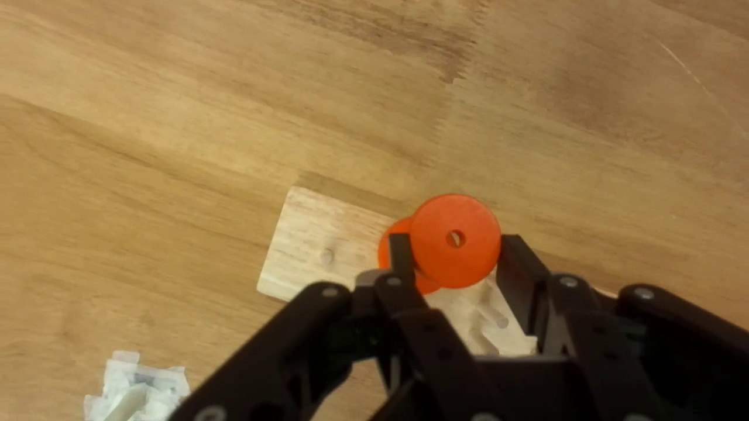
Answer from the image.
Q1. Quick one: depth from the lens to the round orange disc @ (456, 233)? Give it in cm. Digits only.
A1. 16.6

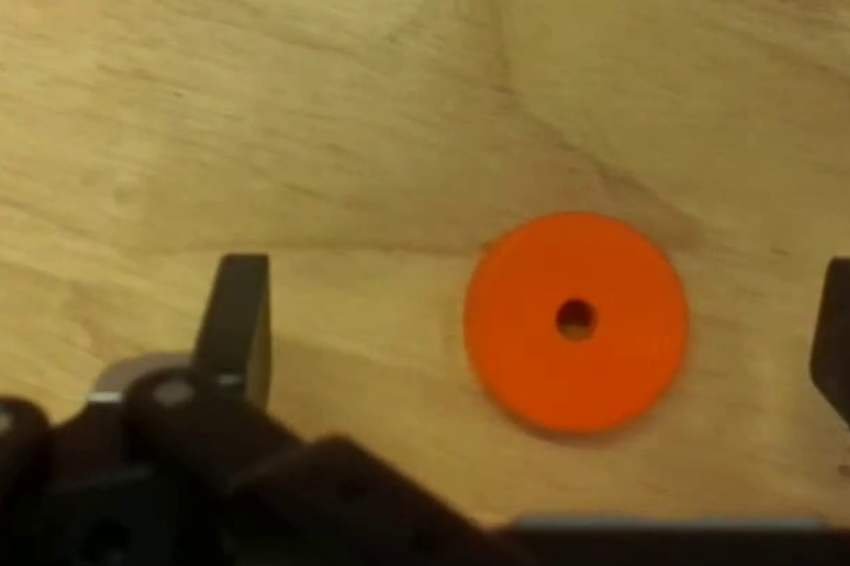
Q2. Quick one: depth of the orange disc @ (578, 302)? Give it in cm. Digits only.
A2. 17.5

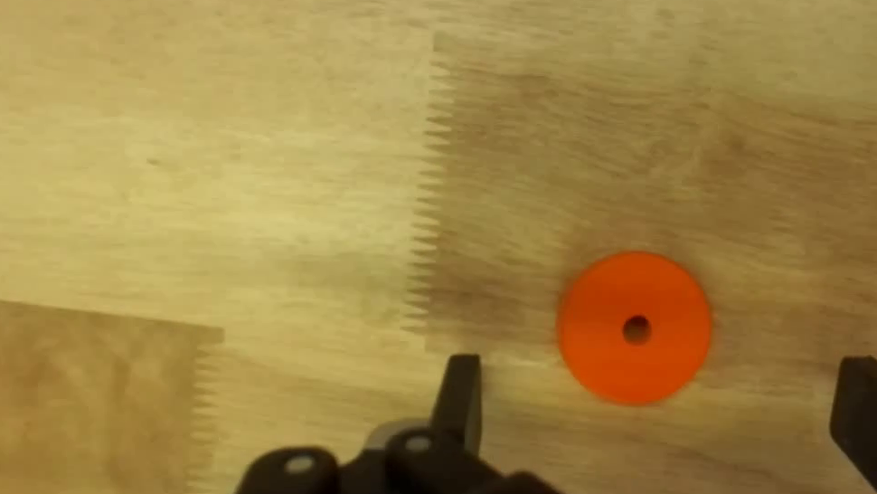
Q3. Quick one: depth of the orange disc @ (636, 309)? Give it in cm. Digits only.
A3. 15.7

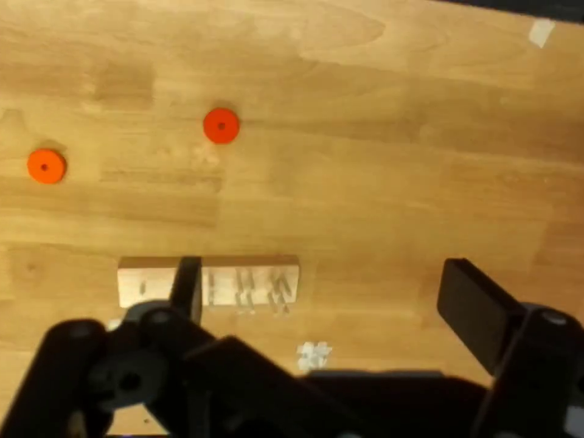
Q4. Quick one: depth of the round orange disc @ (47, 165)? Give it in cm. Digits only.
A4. 45.6

